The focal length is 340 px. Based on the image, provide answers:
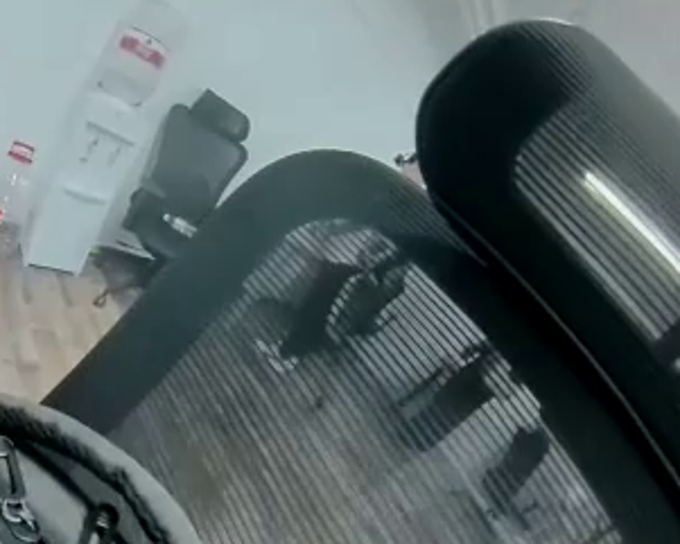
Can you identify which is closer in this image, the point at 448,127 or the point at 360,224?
the point at 448,127

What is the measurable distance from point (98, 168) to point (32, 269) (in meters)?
0.567

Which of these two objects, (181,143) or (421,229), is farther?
(181,143)

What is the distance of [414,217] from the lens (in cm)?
20.9

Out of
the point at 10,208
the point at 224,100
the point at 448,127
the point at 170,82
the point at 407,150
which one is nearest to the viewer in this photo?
the point at 448,127

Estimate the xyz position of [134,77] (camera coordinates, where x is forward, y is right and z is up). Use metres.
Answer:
(1.226, -0.754, 0.860)

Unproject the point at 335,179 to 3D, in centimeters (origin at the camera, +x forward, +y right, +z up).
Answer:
(23.3, -0.2, 6.0)

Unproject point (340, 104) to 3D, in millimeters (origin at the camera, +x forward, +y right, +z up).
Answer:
(2414, 42, 1139)

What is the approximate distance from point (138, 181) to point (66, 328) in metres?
0.890

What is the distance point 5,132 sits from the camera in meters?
1.041

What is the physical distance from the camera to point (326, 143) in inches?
99.57

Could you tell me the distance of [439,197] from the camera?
0.618ft

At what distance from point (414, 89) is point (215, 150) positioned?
5.927 ft

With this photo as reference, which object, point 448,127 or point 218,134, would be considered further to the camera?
point 218,134

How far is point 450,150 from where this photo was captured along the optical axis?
18.0 centimetres

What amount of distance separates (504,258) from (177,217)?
1.831 meters

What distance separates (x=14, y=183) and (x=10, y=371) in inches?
32.96

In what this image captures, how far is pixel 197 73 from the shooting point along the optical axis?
1.612m

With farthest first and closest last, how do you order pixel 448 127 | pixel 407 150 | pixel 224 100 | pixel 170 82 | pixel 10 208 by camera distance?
pixel 407 150, pixel 224 100, pixel 170 82, pixel 10 208, pixel 448 127

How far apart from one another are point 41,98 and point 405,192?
171.0cm

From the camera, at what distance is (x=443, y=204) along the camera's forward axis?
0.616 ft

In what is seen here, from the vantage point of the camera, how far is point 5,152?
0.995 m

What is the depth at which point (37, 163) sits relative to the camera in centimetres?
121.3
